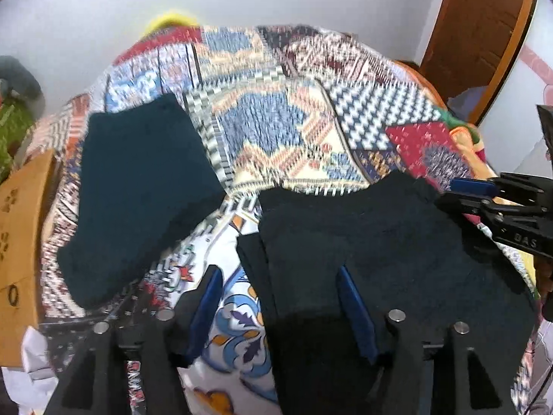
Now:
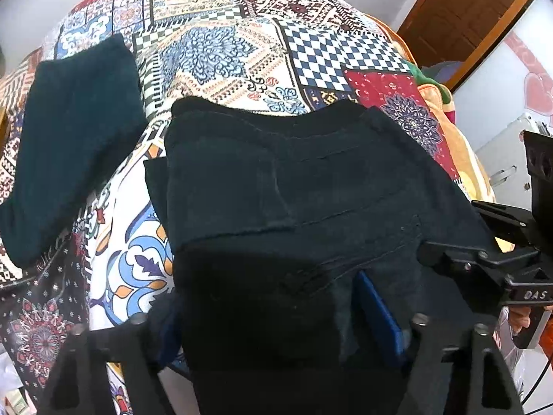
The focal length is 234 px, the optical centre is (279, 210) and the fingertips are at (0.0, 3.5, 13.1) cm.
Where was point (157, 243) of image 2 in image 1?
[249, 301]
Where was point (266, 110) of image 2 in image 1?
[327, 179]
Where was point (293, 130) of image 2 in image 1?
[357, 207]
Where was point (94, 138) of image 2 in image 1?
[166, 198]
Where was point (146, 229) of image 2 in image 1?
[239, 289]
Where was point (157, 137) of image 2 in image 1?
[240, 209]
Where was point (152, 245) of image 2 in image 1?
[245, 302]
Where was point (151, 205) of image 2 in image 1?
[242, 270]
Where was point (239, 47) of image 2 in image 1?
[294, 114]
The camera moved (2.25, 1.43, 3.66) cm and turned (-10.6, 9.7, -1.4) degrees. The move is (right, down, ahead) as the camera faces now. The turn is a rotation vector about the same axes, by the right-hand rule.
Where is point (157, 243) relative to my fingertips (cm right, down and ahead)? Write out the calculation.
Match in image 1: (249, 301)
Lens distortion: too large to triangulate
Depth by eye: about 12.0 cm
Right of the camera: about -7.0 cm
Down from the camera: about 1.9 cm
From the fingertips = (right, down, depth) - fingertips = (-7.0, 1.9, 12.0) - (0.0, 3.5, 13.1) = (-7.0, -1.6, -1.1) cm
Between the fingers? no
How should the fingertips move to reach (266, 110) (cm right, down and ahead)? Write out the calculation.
Match in image 1: (327, 179)
Lens distortion: too large to triangulate
Depth by eye: about 20.1 cm
Right of the camera: about -1.2 cm
Down from the camera: about -9.2 cm
From the fingertips = (right, down, depth) - fingertips = (-1.2, -9.2, 20.1) - (0.0, 3.5, 13.1) = (-1.2, -12.7, 7.0) cm
Between the fingers? no
